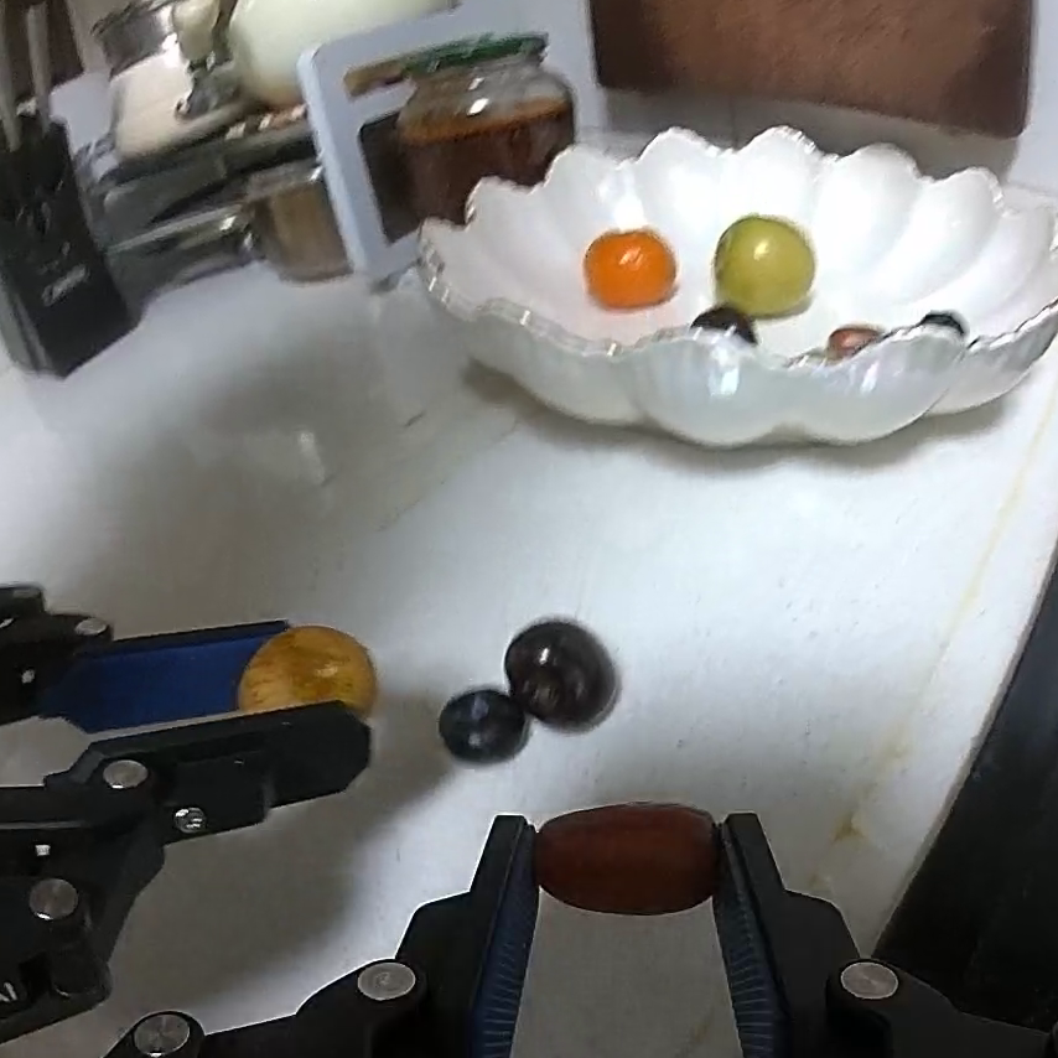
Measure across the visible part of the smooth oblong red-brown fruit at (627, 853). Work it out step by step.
Physical size ≈ 1.8 cm
Endpoints: (627, 804), (627, 916)
Size in pixels = 916 − 804 = 112 px
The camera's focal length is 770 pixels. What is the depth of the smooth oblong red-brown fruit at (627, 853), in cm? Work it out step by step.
Distance from the camera = focal length × physical size ÷ size in pixels = 770 × 1.8 ÷ 112 = 12.4 cm
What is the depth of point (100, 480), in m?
0.33
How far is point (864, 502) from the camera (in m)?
0.25
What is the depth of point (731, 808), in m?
0.18
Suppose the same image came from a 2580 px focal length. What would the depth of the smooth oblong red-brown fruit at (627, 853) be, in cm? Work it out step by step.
Distance from the camera = focal length × physical size ÷ size in pixels = 2580 × 1.8 ÷ 112 = 41.5 cm
